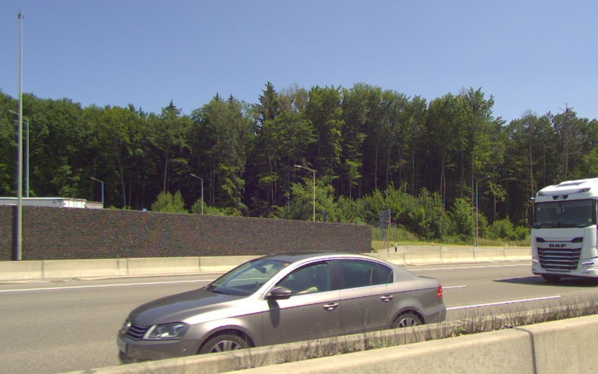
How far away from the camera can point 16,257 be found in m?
18.9

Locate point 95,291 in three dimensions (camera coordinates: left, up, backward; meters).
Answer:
(6.39, -3.15, -14.05)

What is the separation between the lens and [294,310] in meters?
5.71

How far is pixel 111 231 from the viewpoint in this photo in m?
24.6

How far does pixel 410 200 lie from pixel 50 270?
57.3 m

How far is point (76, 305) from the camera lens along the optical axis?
1109 centimetres

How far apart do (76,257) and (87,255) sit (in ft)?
1.44

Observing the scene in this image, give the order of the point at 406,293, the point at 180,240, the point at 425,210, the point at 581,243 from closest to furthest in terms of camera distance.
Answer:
the point at 406,293 < the point at 581,243 < the point at 180,240 < the point at 425,210

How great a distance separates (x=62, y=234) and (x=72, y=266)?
4.11 metres

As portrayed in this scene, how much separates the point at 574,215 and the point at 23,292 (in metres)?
20.9

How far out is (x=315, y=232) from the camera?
113 ft

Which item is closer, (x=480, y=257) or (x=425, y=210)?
(x=480, y=257)

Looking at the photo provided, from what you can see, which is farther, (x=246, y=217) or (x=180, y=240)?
(x=246, y=217)

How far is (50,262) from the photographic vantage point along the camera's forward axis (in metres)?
19.5

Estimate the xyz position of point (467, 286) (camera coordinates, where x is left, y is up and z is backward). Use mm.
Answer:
(-2586, -1476, -6982)

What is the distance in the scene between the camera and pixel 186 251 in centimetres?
2714

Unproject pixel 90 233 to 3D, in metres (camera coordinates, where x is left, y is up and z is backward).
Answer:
(11.07, -2.41, -23.97)

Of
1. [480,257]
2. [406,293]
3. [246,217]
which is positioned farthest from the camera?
[480,257]

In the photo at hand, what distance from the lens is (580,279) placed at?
55.5ft

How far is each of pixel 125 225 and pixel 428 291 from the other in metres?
21.8

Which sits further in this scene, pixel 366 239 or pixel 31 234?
pixel 366 239

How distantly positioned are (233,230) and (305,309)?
949 inches

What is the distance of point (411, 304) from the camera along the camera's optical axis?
635 centimetres
